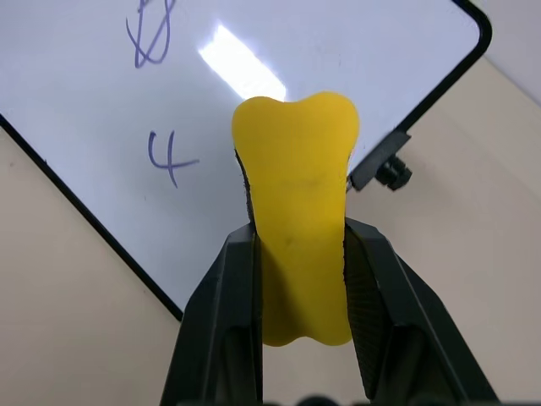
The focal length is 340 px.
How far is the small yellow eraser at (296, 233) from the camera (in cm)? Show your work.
True size ≈ 6.4 cm
Edges: (295, 103), (298, 337)
Apparent size = √((298 − 295)² + (337 − 103)²) = 234 px
Distance = focal length × true size ÷ apparent size = 340 × 6.4 ÷ 234 = 9.3 cm
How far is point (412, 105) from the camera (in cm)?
14.9
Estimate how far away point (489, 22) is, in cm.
14.4
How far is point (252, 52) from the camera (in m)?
0.16
